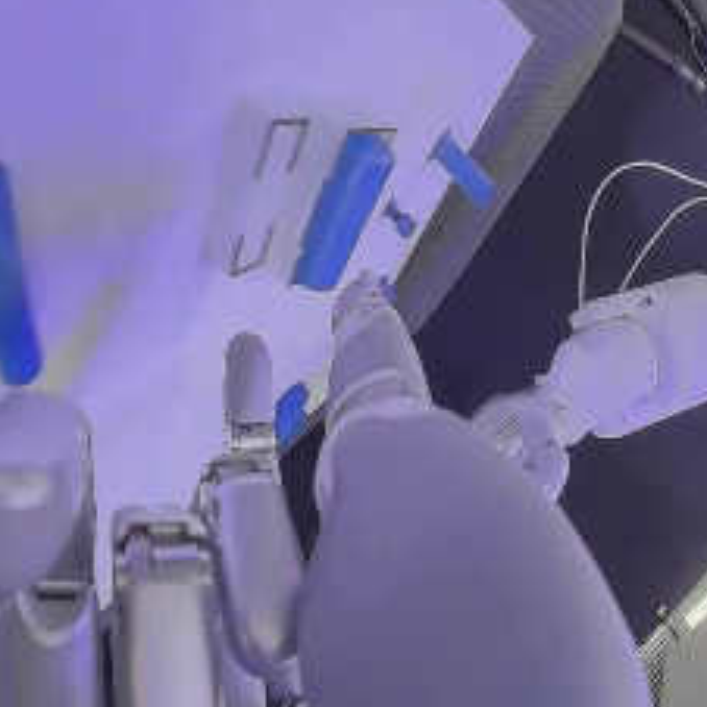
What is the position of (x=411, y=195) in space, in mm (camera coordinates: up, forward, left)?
(93, 303, -42)

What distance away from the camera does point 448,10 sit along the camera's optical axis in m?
0.19

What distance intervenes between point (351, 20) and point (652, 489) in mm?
1168

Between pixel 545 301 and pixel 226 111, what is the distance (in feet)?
2.56

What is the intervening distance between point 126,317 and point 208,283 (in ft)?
0.13

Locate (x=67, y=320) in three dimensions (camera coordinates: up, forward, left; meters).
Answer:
(0.012, 0.117, 0.090)

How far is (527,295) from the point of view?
31.70 inches

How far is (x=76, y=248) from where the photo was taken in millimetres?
106

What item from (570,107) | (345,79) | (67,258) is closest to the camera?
(67,258)

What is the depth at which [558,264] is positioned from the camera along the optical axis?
0.76 m

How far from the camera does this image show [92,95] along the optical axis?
8.5cm

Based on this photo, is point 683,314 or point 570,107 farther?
point 570,107

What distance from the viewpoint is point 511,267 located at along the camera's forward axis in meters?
0.81

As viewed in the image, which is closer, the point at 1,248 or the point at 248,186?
the point at 1,248

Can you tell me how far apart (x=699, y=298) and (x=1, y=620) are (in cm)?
59.7

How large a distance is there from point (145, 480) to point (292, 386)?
0.16 m

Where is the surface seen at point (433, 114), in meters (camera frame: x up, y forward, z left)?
(0.118, 0.246, -0.048)

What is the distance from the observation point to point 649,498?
3.062 feet

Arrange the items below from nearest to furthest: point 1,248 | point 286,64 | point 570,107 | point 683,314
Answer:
point 1,248 → point 286,64 → point 683,314 → point 570,107

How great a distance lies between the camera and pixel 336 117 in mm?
176

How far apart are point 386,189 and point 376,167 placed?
9.1 centimetres

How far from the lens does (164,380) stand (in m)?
0.19

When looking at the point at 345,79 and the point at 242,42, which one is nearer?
the point at 242,42
